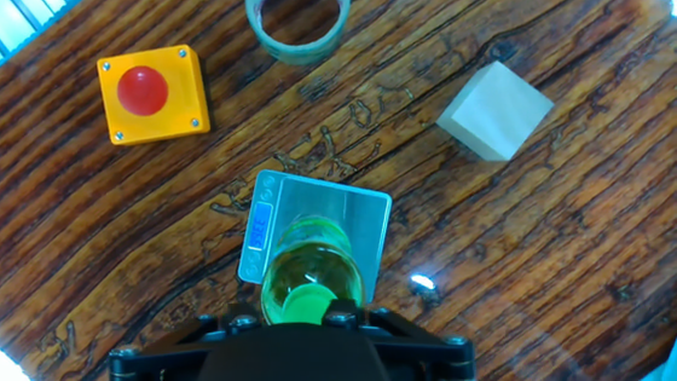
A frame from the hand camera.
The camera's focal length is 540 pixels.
narrower than 2.4 inches, the red button?
Yes
